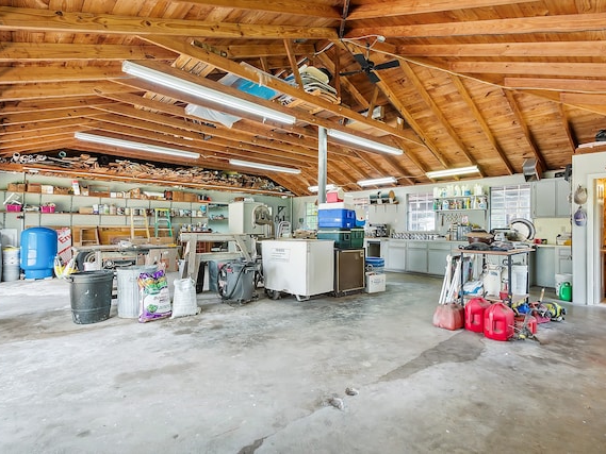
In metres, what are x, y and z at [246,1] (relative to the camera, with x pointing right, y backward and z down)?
(-0.58, -3.47, -2.31)

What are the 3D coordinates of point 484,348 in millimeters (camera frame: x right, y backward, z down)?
(1893, -3486, 1268)

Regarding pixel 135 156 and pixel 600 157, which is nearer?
pixel 600 157

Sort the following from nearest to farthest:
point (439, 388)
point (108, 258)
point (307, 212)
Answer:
1. point (439, 388)
2. point (108, 258)
3. point (307, 212)

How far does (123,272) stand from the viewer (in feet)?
15.2

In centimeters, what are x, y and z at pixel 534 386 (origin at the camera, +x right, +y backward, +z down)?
(183, -263, 126)

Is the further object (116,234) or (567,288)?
(116,234)

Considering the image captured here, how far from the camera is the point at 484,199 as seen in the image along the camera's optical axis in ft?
27.9

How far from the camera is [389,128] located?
276 inches

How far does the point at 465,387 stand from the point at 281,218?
11.7m

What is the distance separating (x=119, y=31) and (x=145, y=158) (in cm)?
751

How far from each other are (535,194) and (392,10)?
6.10 metres

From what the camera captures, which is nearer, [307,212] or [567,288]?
[567,288]

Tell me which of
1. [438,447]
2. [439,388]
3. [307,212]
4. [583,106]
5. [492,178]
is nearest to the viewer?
[438,447]

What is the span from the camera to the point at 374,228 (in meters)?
10.9

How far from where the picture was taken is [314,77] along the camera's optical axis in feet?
17.8

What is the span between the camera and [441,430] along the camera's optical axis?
207 cm

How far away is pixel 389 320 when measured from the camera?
4.59 metres

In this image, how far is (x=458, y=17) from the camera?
12.2ft

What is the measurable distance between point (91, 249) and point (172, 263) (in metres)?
2.93

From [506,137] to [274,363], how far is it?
6984mm

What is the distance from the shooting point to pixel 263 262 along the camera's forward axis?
619 centimetres

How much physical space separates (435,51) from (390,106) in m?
3.32
